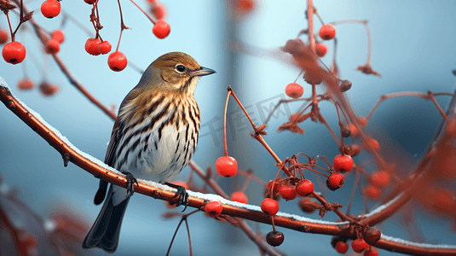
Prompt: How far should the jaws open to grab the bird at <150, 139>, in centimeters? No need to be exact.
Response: 7 centimeters.

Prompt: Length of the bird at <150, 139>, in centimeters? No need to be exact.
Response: 19 centimeters.

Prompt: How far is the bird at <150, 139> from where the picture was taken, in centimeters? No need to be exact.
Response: 39 centimeters.

